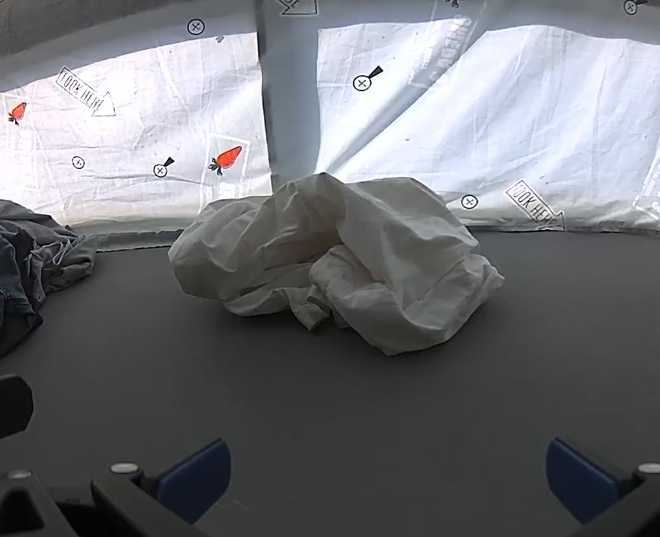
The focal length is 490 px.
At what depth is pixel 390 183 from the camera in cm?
68.6

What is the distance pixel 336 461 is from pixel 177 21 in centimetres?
70.5

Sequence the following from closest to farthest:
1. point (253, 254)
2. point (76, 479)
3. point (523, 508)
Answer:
1. point (523, 508)
2. point (76, 479)
3. point (253, 254)

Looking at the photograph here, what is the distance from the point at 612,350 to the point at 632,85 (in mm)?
486

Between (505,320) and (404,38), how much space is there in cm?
45.4

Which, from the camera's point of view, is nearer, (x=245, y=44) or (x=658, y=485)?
(x=658, y=485)

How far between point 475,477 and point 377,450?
0.096 meters

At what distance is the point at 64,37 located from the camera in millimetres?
728

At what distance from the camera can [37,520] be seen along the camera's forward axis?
6.8 centimetres

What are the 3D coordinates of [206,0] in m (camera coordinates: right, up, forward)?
(-0.209, 0.433, 0.695)

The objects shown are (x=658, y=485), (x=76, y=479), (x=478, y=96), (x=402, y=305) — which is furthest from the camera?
(x=478, y=96)

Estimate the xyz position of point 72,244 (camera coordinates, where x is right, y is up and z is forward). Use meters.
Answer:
(-0.492, 0.057, 0.844)

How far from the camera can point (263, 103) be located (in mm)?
780

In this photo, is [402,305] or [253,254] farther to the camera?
[253,254]

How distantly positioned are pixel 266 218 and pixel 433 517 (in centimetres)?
44.8

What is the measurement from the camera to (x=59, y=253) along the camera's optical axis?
811 mm

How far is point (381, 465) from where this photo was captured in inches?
16.60

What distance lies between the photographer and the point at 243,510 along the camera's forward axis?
0.389 metres

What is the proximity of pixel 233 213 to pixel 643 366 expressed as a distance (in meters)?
0.593

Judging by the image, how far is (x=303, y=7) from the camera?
0.691 metres

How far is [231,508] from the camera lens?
391 mm

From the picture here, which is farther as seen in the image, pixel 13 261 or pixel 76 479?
pixel 13 261

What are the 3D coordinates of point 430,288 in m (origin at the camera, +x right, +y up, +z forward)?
(0.120, -0.024, 0.577)
